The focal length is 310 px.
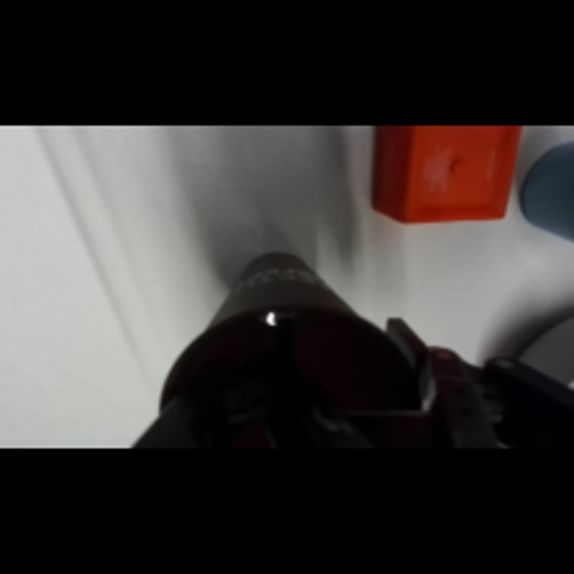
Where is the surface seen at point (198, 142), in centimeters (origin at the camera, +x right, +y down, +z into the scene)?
(-5.6, -9.4, 19.4)

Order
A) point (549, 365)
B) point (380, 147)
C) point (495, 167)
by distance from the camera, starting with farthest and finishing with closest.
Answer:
point (549, 365) → point (380, 147) → point (495, 167)

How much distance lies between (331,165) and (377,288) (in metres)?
0.094

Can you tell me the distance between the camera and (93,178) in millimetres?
200

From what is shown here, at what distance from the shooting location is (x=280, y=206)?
8.24 inches

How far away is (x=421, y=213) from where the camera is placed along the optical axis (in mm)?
163

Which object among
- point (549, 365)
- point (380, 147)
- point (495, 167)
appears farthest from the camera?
point (549, 365)

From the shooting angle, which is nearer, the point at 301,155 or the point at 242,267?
the point at 301,155

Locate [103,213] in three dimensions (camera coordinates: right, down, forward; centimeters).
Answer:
(-12.3, -5.2, 20.7)

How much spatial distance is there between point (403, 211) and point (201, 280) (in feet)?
0.468

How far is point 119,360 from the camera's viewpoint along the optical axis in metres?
0.245

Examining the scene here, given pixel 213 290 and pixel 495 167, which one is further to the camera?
pixel 213 290

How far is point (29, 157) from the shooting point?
0.194 m

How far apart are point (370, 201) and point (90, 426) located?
11.53 inches

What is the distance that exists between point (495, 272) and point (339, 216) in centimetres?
12.6

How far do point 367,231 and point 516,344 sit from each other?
160mm

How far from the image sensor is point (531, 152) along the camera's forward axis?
0.203 m

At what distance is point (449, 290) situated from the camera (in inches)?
9.22

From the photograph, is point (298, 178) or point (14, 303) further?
point (14, 303)

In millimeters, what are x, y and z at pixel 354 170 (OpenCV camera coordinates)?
(44, -79, 203)

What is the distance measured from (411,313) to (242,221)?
0.145 meters

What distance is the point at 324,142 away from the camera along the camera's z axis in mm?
197

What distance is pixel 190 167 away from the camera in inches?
7.85
